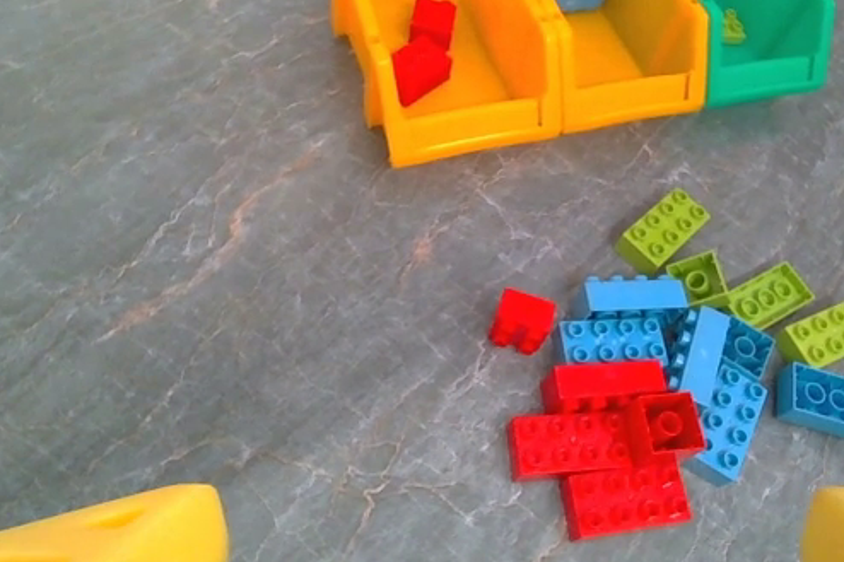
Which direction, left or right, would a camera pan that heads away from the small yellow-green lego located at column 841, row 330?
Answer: Left
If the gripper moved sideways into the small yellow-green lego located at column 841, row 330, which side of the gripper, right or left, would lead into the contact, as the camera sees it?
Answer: Right
